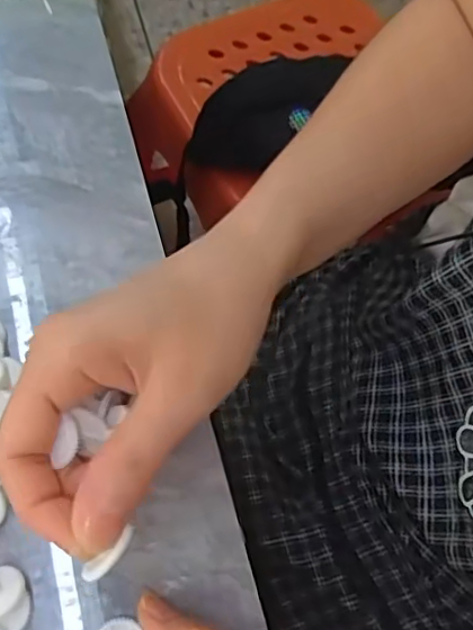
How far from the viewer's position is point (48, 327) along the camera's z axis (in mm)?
215

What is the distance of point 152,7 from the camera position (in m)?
1.494

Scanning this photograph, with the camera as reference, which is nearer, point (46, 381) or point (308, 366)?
point (46, 381)

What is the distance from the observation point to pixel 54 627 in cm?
24.0

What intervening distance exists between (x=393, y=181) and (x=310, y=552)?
19.5cm

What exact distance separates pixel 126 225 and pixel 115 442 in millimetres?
140

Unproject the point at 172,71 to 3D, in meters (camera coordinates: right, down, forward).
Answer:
(-0.074, -0.268, 0.733)

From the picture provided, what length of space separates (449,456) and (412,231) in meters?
0.169

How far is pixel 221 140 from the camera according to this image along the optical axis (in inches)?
24.98

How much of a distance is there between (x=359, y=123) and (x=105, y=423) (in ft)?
0.612

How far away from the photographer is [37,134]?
0.333m

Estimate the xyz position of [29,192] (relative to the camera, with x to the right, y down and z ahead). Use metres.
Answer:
(-0.103, -0.060, 0.318)

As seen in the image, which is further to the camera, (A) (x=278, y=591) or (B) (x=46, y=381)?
(A) (x=278, y=591)

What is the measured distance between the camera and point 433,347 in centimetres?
30.4

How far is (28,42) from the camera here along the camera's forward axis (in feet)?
1.177

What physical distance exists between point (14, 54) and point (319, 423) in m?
0.266

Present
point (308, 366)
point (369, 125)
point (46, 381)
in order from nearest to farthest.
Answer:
1. point (46, 381)
2. point (369, 125)
3. point (308, 366)

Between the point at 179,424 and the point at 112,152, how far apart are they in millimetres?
175

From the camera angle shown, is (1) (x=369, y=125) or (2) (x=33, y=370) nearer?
(2) (x=33, y=370)

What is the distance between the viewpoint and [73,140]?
0.334 meters

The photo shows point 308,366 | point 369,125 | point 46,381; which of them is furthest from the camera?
point 308,366

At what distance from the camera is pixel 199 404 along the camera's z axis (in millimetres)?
217

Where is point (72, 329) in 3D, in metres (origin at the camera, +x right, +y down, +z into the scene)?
(-0.055, 0.005, 0.212)
